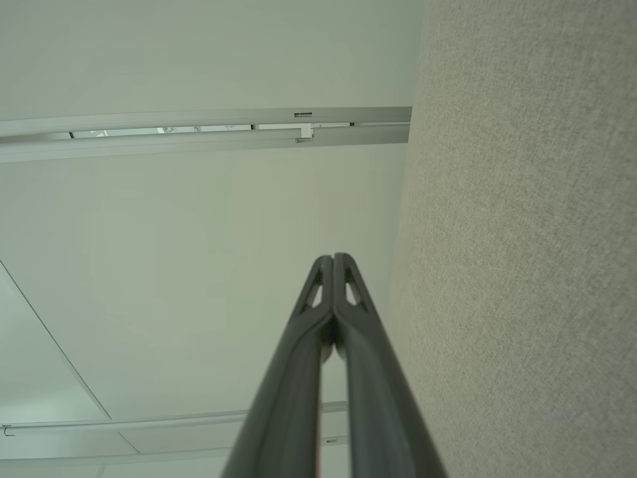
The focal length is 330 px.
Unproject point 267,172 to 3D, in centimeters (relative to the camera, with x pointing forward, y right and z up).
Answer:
(72.3, -11.1, 14.7)

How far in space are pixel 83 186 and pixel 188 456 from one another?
988 millimetres

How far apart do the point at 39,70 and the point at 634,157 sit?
2.790ft

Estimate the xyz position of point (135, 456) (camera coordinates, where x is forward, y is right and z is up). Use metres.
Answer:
(1.160, -0.659, -0.782)

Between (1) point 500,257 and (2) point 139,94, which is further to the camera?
(2) point 139,94

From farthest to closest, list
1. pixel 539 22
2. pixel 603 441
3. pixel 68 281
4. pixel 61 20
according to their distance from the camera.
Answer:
pixel 68 281, pixel 61 20, pixel 539 22, pixel 603 441

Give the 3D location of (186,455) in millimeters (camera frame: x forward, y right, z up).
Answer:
(1148, -465, -767)

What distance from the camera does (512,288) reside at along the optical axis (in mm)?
193

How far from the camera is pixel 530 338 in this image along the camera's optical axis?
0.591 feet

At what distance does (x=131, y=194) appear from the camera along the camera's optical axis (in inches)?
28.60

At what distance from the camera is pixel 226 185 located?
73.4 cm

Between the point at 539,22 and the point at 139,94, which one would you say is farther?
the point at 139,94

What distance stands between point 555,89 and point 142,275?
898 millimetres

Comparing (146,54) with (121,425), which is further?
(121,425)

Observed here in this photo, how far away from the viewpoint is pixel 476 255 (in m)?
0.232

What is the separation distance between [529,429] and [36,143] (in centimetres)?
89.1

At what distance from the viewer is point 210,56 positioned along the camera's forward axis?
604mm

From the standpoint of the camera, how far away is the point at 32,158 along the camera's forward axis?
664 mm

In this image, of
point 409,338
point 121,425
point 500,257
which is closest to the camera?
point 500,257

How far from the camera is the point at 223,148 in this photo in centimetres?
69.1

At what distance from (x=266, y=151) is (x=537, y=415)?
25.11 inches

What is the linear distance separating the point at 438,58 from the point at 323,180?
0.460 metres

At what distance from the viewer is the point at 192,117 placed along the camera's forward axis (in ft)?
2.159
